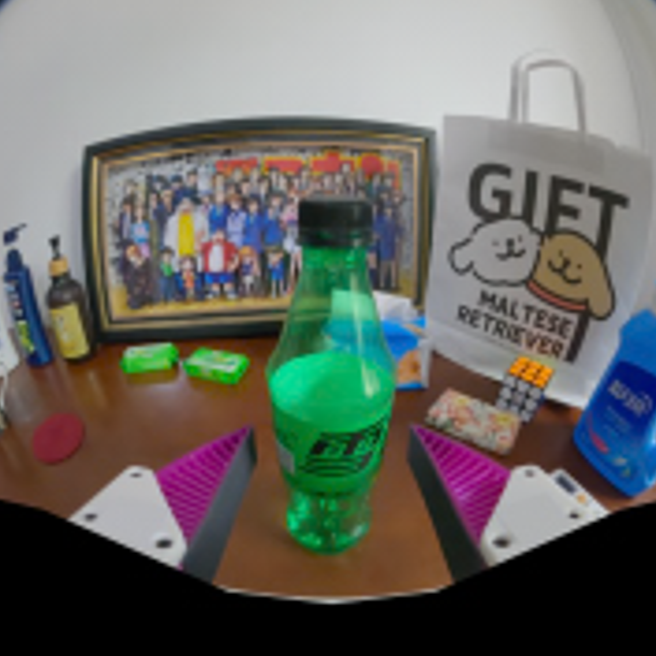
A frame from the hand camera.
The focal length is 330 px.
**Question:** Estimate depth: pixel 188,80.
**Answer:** Around 40.4 cm.

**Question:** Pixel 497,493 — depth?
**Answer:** Around 8.7 cm.

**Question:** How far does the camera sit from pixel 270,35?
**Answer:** Around 39.1 cm.

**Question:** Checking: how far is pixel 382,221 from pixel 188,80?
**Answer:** Around 43.9 cm.

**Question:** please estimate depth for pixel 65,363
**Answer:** Around 41.7 cm.

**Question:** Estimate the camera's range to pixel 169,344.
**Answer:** Around 45.7 cm.

